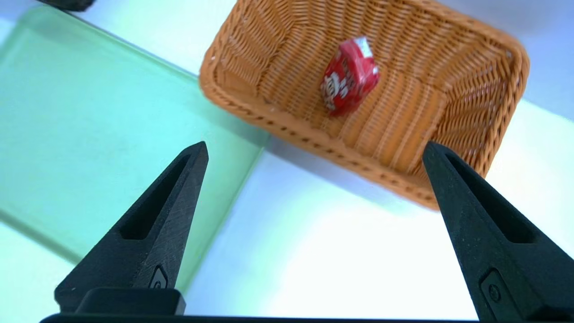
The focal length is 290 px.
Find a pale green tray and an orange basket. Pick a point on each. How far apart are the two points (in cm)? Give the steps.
Pale green tray: at (106, 110), depth ≈ 38.0 cm
Orange basket: at (445, 95), depth ≈ 36.3 cm
Offset in the image plane ≈ 43.7 cm
Depth offset = 38.0 - 36.3 = 1.7 cm
Total distance = √(offset in the image plane² + depth offset²) = √(43.7² + 1.7²) = 43.7 cm
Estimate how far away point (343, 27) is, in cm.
36.6
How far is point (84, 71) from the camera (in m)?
0.39
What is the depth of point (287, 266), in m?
0.34
